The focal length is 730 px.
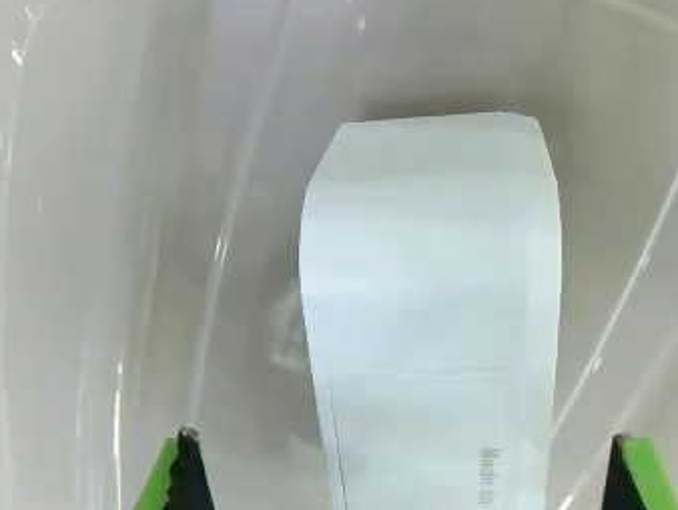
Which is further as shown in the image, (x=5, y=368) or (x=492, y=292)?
(x=5, y=368)

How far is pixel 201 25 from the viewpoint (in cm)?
17.8

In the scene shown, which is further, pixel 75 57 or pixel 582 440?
pixel 582 440

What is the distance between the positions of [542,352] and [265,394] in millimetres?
124

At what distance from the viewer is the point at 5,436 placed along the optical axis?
262mm

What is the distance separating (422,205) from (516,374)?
0.121 ft

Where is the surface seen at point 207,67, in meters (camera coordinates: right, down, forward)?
(-0.034, -0.049, 0.184)

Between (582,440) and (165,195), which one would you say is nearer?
(165,195)

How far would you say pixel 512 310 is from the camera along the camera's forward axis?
0.420ft

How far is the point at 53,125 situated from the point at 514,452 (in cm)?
15.3

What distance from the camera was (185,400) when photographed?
0.24m

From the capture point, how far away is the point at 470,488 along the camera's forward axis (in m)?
0.15

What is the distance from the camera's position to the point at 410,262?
0.13 metres

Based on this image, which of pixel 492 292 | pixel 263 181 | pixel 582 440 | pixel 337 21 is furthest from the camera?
pixel 582 440

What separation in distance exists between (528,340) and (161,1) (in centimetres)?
12.4

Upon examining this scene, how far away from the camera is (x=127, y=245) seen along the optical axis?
0.686 ft

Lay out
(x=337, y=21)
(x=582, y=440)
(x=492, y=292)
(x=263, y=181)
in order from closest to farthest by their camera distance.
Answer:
(x=492, y=292), (x=337, y=21), (x=263, y=181), (x=582, y=440)

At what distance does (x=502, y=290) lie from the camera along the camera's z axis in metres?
0.13

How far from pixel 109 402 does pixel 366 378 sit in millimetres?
138

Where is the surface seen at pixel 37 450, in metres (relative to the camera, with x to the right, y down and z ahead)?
(-0.118, 0.076, 0.262)

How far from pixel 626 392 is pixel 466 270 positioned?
0.13 meters

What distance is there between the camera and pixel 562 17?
0.17m

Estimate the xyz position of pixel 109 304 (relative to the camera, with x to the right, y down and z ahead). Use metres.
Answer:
(-0.072, 0.016, 0.222)
